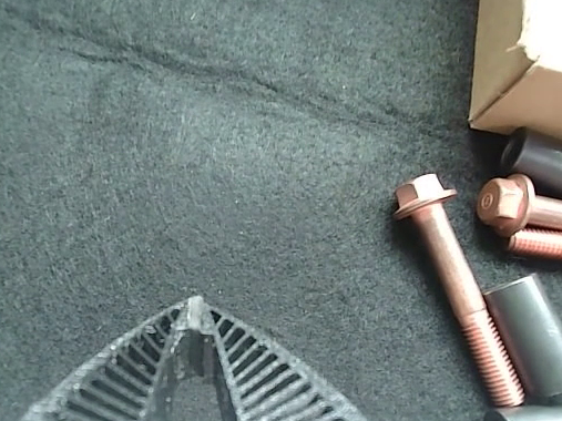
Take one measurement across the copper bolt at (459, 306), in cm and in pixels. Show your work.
Actual size ≈ 7.0 cm
Edges: (416, 178), (490, 394)
Size in pixels = √((490 − 416)² + (394 − 178)²) = 228 px
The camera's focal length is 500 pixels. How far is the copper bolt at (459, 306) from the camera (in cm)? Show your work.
Distance = focal length × actual size ÷ size in pixels = 500 × 7.0 ÷ 228 = 15.4 cm
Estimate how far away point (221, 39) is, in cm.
17.1
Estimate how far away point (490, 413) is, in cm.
15.0
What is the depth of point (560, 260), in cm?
16.7
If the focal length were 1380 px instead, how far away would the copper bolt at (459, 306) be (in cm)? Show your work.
Distance = focal length × actual size ÷ size in pixels = 1380 × 7.0 ÷ 228 = 42.4 cm
